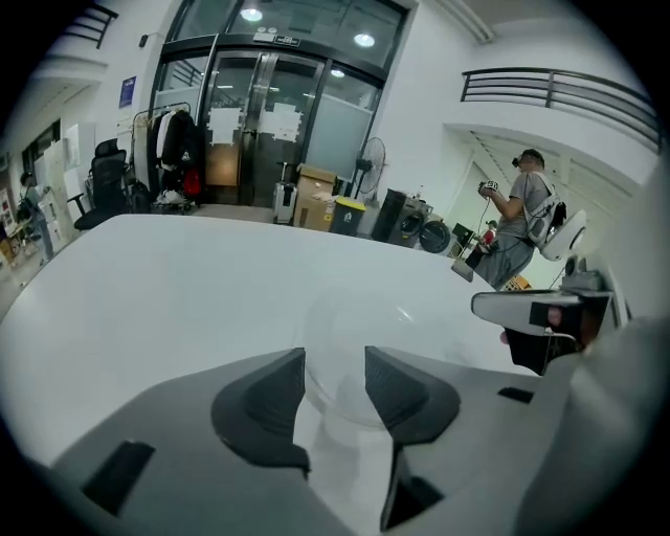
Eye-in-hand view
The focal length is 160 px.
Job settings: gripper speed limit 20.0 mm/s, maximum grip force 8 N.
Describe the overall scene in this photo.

A gripper with dark, ridged jaws is held over a plain white table in a bright indoor space with high ceilings. Behind the table are glass double doors, a clothes rack, an office chair, cardboard boxes and a standing fan. On the right, a person wearing a cap and a backpack is standing and holding a device.

Is it the point at (271, 206) or the plates located at (370, 333) that's farther from the camera? Answer in a sentence.

That would be the point at (271, 206).

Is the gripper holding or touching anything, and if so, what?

The jaws are open around the edge of a clear, round, plate-like object, with no firm grip visible.

Which one is closer to the lens, the point at (295, 128) or the point at (365, 144), in this image? Answer in a sentence.

I'd say the point at (295, 128).

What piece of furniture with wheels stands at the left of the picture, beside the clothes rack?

A black office chair

How far is the point at (396, 172) from where the picture was taken? Measure in centimeters. Tell me briefly.

223 centimeters from the camera.

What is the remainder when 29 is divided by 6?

5

Quick one: depth of the point at (249, 170)? Measure in centimeters. Tell me briefly.

About 200 centimeters.

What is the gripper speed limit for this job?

20.0 mm/s

